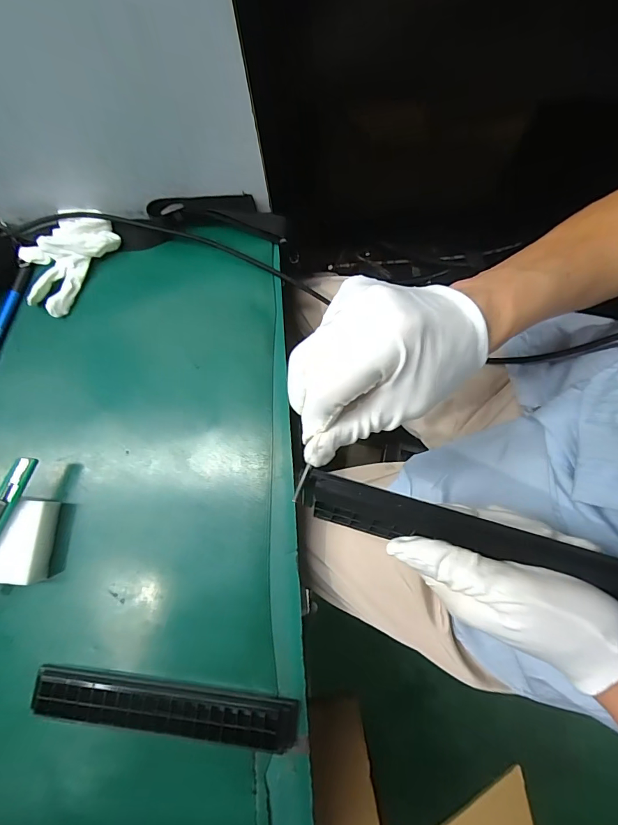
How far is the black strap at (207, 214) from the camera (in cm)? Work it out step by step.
Endpoints: (147, 204), (286, 228)
Real size ≈ 15.3 cm
Size in pixels = sqrt((286 - 147)^2 + (228 - 204)^2) = 141 px
Focal length ≈ 400 px
Depth = focal length * real size / size in pixels = 400 * 15.3 / 141 = 43.4 cm
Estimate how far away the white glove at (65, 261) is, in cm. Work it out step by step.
Endpoints: (96, 218), (28, 305)
Real size ≈ 12.0 cm
Size in pixels = sqrt((96 - 28)^2 + (305 - 218)^2) = 110 px
Depth = focal length * real size / size in pixels = 400 * 12.0 / 110 = 43.6 cm
